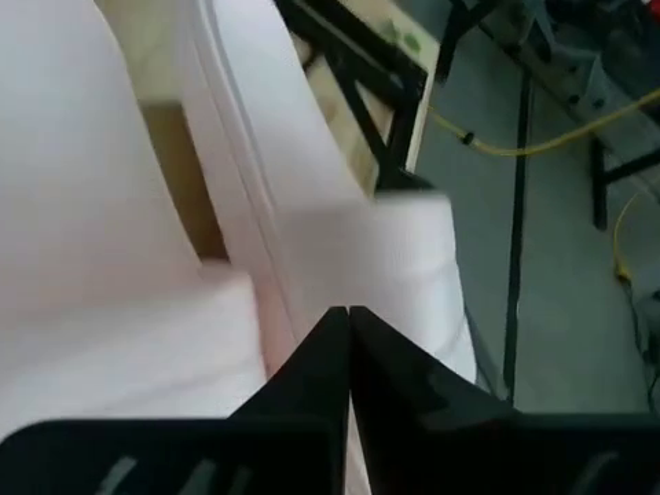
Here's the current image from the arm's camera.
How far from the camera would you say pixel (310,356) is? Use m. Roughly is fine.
0.08 meters.

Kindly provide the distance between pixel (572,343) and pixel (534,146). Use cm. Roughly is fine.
115 centimeters.

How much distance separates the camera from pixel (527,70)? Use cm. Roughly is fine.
295 centimeters.

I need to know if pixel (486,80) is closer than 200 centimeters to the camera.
No.

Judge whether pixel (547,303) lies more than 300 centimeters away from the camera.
No.

